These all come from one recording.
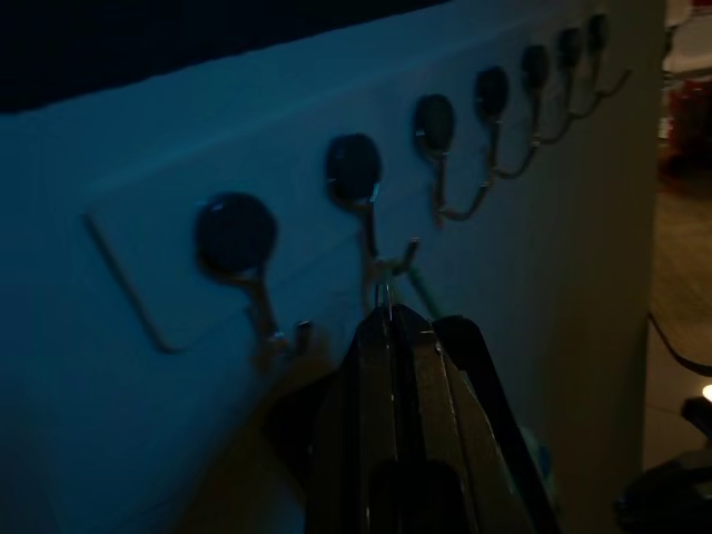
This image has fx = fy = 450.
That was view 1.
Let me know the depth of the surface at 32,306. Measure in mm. I'd say 93 millimetres.
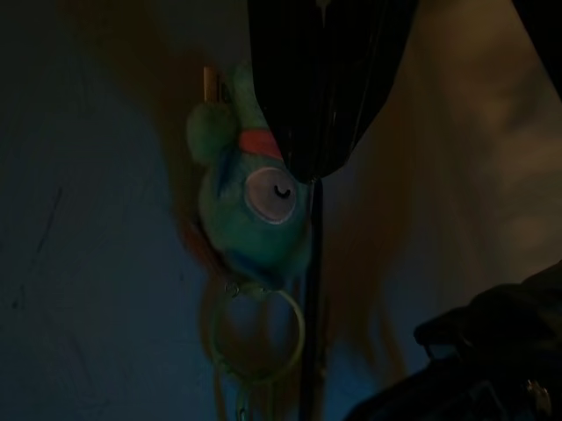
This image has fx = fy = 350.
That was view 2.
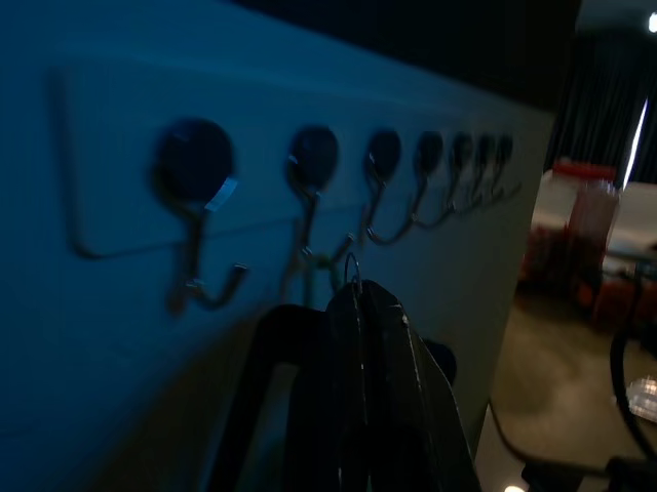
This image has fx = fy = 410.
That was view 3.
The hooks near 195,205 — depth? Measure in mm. 108 millimetres or so.
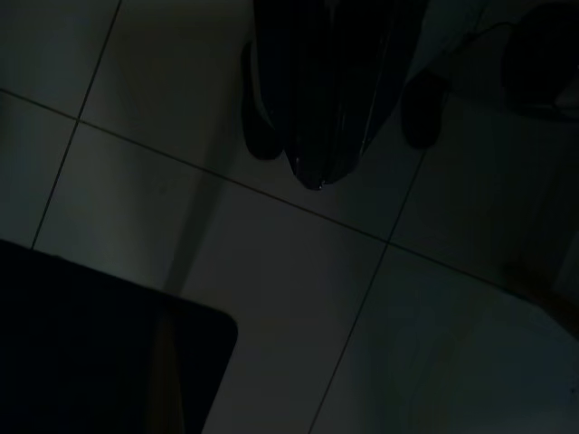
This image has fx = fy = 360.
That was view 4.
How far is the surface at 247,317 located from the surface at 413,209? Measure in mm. About 362 millimetres.
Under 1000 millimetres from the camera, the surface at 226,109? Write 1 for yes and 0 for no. 1
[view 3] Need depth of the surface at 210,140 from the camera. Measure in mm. 105 millimetres.
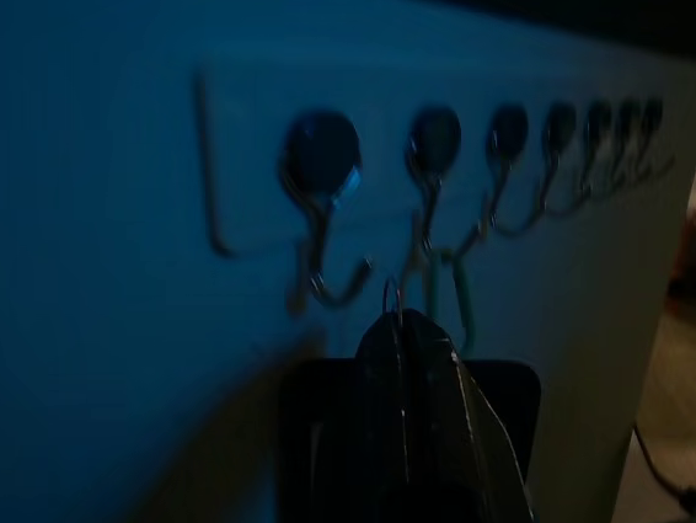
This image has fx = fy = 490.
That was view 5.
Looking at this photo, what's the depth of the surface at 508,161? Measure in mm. 178 millimetres or so.
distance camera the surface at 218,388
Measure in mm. The camera is 114 millimetres from the surface at 218,388.
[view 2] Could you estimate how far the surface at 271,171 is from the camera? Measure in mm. Looks like 121 millimetres.
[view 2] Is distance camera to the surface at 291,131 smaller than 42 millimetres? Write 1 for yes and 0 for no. 0
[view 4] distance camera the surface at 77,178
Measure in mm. It's about 592 millimetres away.
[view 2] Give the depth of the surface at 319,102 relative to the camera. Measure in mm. That's 79 millimetres.
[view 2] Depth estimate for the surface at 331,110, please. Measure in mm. Its depth is about 80 millimetres.
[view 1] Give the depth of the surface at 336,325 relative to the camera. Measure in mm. Approximately 156 millimetres.
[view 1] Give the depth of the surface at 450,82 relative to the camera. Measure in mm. The camera is 184 millimetres from the surface at 450,82.
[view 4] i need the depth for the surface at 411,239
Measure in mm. It's 661 millimetres away.
